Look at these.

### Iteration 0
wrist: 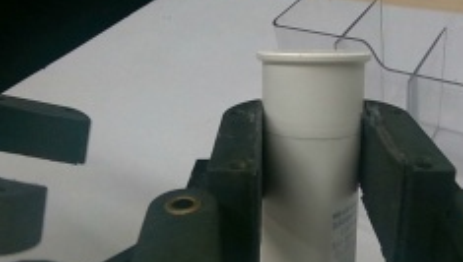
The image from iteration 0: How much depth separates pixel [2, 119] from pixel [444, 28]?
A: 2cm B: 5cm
B
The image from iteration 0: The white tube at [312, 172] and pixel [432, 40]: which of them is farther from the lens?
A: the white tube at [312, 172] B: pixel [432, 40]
B

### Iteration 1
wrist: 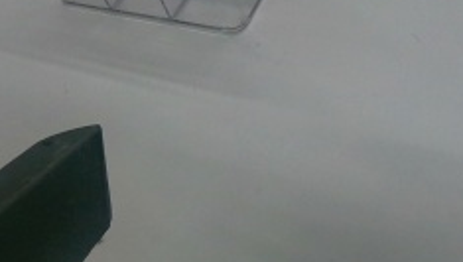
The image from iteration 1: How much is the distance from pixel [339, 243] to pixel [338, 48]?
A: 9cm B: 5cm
A
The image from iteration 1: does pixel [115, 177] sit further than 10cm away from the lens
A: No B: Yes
B
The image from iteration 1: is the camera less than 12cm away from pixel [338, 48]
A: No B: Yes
A
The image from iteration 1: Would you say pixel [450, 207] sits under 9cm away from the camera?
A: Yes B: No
B
